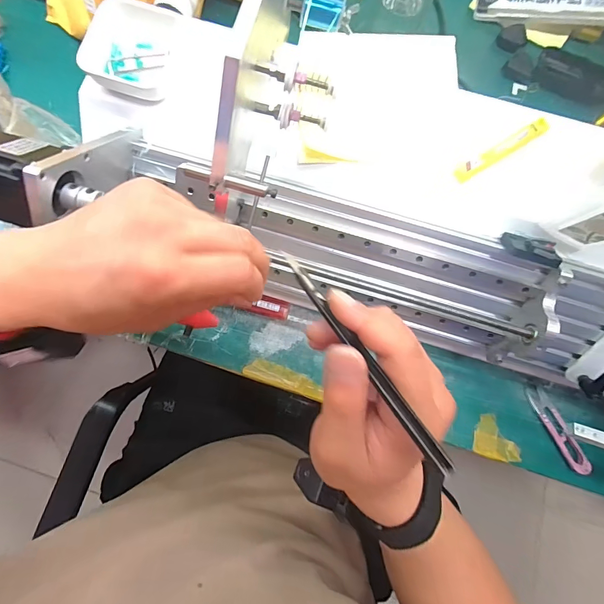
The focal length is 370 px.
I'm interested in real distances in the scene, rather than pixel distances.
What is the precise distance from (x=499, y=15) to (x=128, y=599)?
778 millimetres

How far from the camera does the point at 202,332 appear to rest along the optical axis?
16.75 inches

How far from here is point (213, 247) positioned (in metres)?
0.20

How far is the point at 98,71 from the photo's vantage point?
11.85 inches

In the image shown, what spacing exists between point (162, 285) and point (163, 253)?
16 mm

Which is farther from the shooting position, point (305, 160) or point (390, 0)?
point (390, 0)

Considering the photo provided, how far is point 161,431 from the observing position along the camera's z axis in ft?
1.76

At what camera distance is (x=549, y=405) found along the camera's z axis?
449mm

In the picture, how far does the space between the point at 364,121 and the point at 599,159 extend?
196 mm

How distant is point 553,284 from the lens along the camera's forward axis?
0.34 metres

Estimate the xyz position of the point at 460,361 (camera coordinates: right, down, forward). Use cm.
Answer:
(18.3, 6.6, 45.1)

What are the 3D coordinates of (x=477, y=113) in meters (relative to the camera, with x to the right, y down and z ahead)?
(0.161, -0.176, 0.335)

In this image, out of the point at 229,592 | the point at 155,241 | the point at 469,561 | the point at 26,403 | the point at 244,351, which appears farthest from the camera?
the point at 26,403

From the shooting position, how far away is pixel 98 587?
23.6cm

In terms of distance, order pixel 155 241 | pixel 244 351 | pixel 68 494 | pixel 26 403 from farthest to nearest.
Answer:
pixel 26 403 → pixel 68 494 → pixel 244 351 → pixel 155 241

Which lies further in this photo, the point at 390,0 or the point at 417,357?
the point at 390,0

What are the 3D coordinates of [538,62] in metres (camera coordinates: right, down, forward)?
(0.331, -0.339, 0.510)

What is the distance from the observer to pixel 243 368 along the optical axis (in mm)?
423

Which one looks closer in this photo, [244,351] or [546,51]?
[244,351]

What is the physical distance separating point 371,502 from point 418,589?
0.11 meters

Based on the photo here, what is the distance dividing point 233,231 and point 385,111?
23.0 centimetres

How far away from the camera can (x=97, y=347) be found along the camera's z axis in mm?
1111

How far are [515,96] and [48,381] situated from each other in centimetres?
132.4
